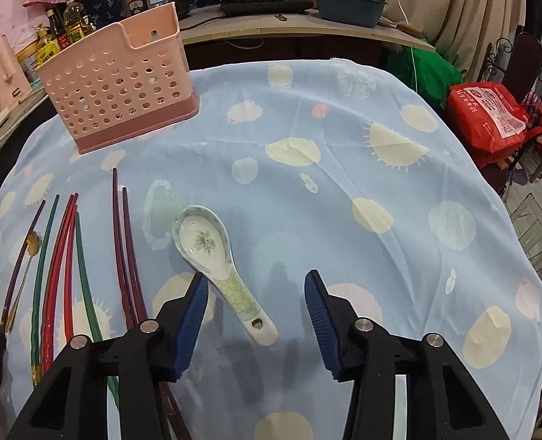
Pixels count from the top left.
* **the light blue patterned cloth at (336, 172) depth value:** 7.9 inches
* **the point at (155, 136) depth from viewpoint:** 10.0 inches
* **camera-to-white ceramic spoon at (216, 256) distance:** 6.7 inches
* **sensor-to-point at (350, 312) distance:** 3.5 inches
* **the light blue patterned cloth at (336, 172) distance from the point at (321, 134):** 2.4 inches
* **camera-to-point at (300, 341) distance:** 5.4 inches
